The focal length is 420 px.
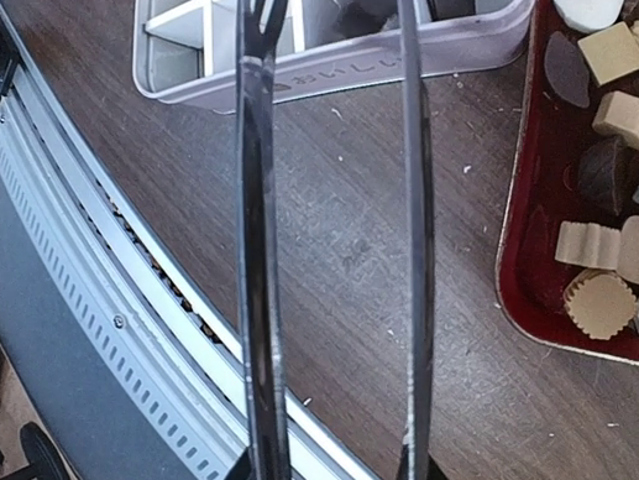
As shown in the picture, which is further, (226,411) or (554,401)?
(226,411)

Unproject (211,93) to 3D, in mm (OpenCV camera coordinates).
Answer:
(-50, -67, 181)

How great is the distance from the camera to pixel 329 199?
209mm

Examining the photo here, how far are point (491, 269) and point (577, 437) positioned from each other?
100 millimetres

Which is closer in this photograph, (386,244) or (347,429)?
(386,244)

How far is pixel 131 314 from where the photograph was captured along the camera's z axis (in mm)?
280

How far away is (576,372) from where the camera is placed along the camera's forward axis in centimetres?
16.5

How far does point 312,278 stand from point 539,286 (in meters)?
0.113

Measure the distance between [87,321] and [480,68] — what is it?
33.3cm

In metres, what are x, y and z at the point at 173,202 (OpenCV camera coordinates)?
(-0.092, -0.024, 0.254)

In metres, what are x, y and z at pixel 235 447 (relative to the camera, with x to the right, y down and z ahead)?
(-0.057, 0.139, 0.255)

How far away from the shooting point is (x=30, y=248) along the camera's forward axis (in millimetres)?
344

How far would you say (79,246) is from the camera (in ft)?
0.986

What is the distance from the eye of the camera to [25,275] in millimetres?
354

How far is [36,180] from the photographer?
32.5 centimetres

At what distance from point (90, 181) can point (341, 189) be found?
8.28 inches

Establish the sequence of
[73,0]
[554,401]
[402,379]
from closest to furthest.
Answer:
[554,401], [402,379], [73,0]

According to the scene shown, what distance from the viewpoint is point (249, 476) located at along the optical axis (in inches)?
2.88

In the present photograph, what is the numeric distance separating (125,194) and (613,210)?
28.7 centimetres

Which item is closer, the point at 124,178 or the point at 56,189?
the point at 124,178

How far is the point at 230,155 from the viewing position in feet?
0.758

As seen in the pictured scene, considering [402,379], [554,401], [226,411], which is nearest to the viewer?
[554,401]

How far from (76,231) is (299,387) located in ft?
0.714
